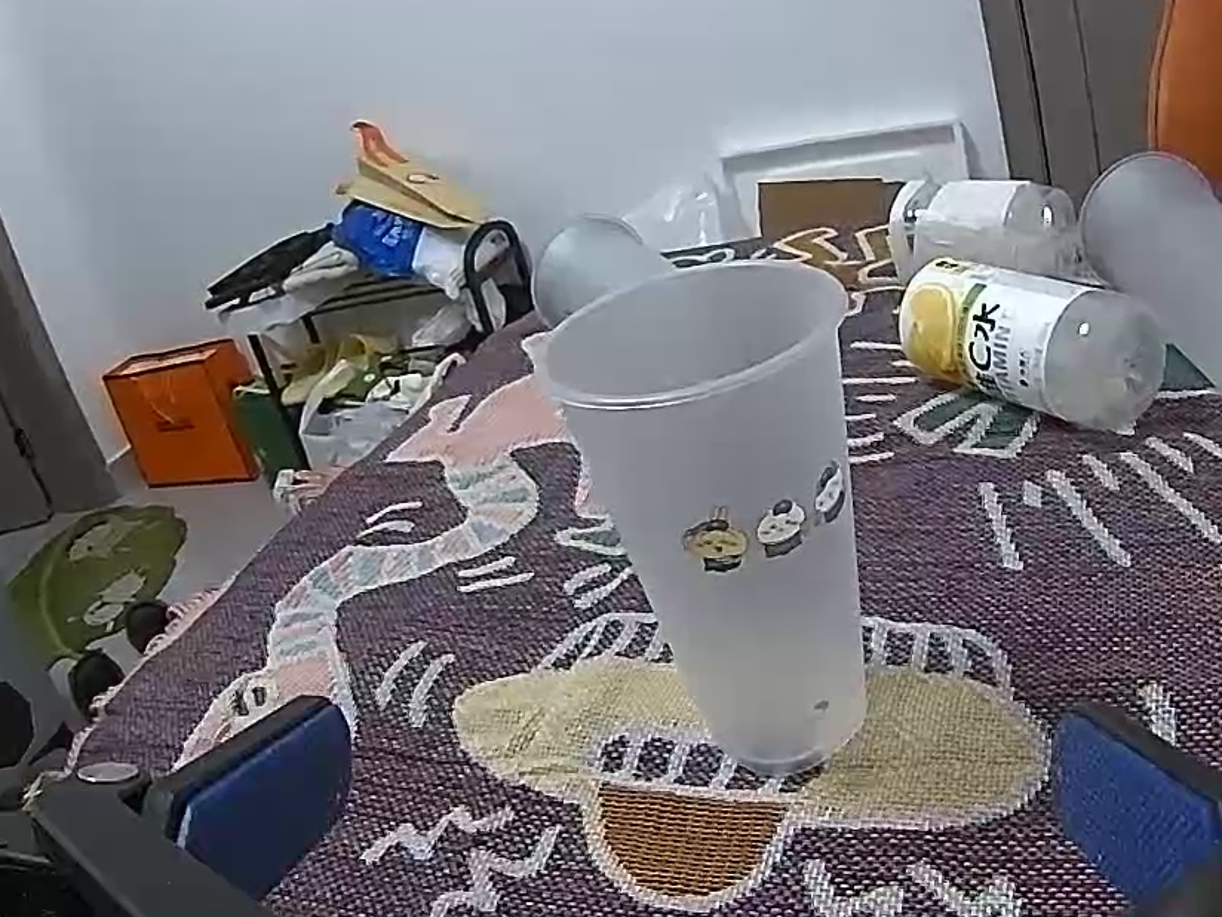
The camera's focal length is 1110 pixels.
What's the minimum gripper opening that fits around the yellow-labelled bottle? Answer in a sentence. The physical width of the yellow-labelled bottle comes out to 6.2 cm.
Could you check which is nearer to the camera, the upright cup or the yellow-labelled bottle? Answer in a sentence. Of the upright cup and the yellow-labelled bottle, the one in front from the camera's view is the upright cup.
